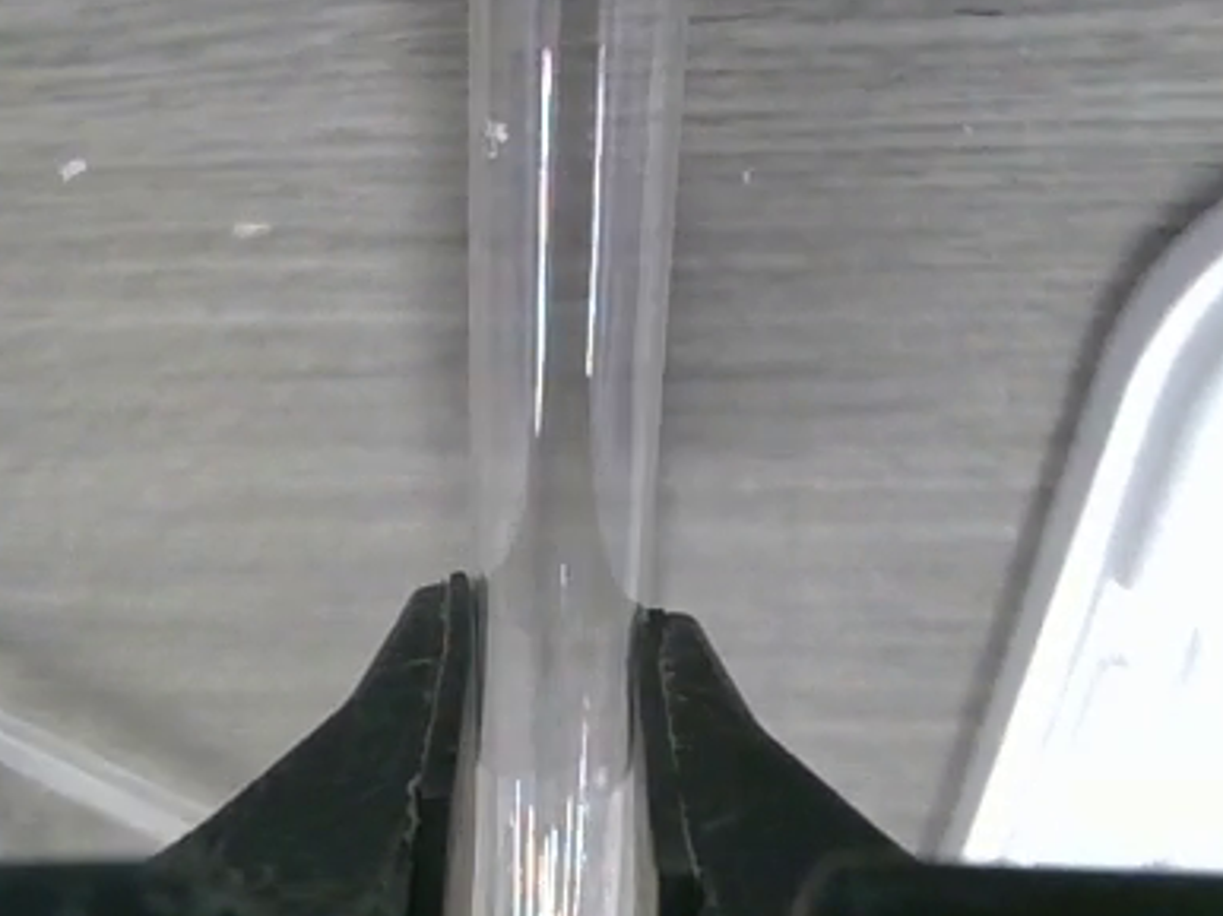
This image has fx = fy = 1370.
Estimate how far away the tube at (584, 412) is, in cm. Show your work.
Real size ≈ 2.3 cm
Opposite edges: (473, 410), (656, 414)
Size in pixels = sqrt((656 - 473)^2 + (414 - 410)^2) = 183 px
Depth = focal length * real size / size in pixels = 1370 * 2.3 / 183 = 17.2 cm
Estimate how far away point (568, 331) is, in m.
0.167
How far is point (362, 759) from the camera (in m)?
0.097
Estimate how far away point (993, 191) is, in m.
0.153
